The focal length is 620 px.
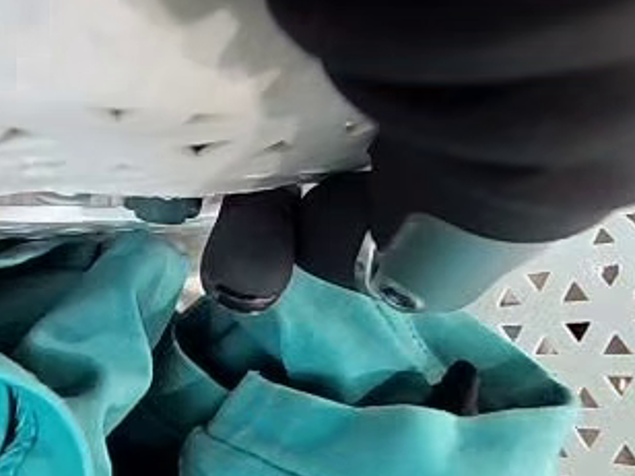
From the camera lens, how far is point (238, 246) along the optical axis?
13.1cm

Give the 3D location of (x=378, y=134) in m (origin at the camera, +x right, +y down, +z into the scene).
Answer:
(0.008, -0.015, 0.090)

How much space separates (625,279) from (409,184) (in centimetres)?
12.0

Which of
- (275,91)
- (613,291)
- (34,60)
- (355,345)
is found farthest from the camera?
(613,291)

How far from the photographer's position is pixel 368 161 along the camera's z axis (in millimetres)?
118

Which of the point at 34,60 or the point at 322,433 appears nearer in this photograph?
the point at 34,60

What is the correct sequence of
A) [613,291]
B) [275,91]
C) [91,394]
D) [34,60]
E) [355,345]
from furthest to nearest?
[613,291] → [355,345] → [91,394] → [275,91] → [34,60]

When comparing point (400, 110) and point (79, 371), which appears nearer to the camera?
point (400, 110)

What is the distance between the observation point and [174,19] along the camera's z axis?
0.07 m

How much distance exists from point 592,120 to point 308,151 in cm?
5.0

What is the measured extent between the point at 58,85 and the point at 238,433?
101 millimetres

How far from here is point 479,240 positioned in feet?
0.30

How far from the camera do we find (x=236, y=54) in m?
0.07

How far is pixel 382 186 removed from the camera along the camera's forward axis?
0.320 feet

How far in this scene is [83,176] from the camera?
99 millimetres

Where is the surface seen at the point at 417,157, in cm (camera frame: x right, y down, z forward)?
(1.2, -1.0, 8.3)

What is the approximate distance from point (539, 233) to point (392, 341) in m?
0.06

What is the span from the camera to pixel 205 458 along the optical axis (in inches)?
5.70

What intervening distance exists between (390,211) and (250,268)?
0.139 feet

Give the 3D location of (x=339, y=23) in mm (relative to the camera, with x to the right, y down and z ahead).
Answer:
(2, -21, 62)

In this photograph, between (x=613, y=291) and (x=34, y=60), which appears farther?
(x=613, y=291)

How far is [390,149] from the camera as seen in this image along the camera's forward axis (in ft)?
0.29

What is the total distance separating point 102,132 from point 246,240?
0.05 meters
